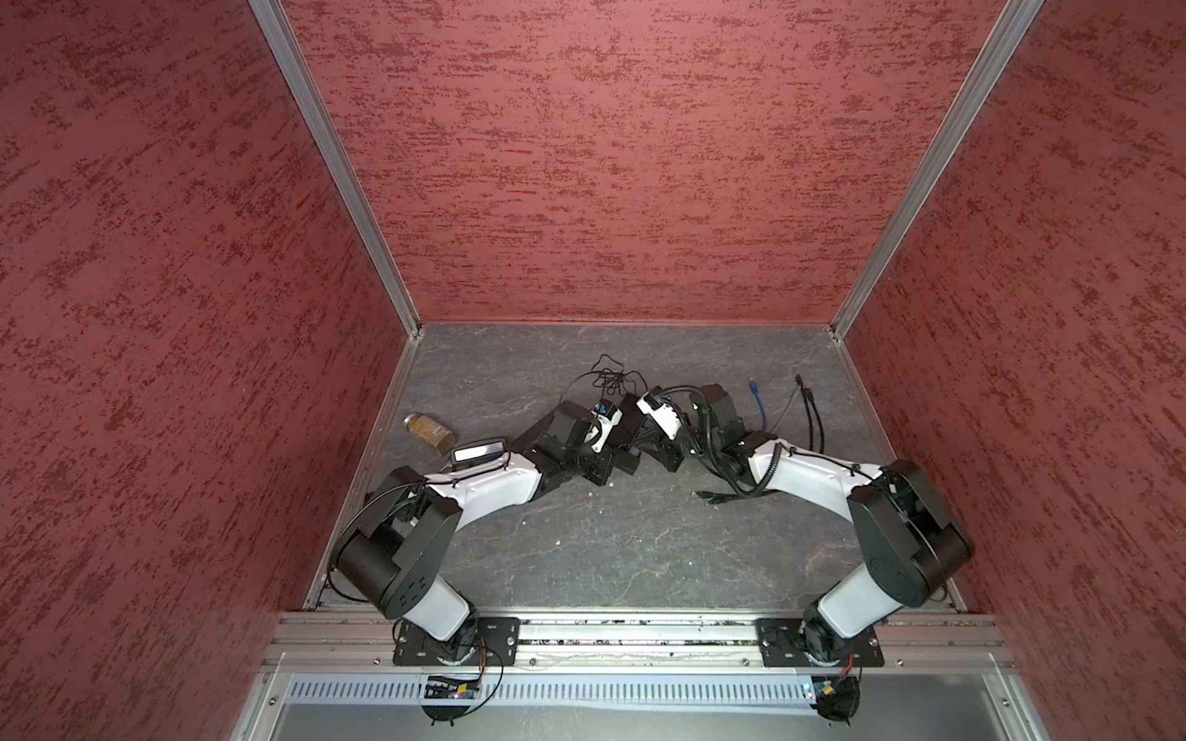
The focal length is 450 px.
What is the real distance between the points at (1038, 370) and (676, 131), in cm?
73.3
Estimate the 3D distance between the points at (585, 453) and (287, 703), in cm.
60.5
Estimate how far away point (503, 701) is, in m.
0.70
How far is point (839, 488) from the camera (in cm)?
51.6
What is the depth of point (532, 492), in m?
0.64
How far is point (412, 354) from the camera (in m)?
1.21
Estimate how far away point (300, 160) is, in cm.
82.1
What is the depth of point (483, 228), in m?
1.04
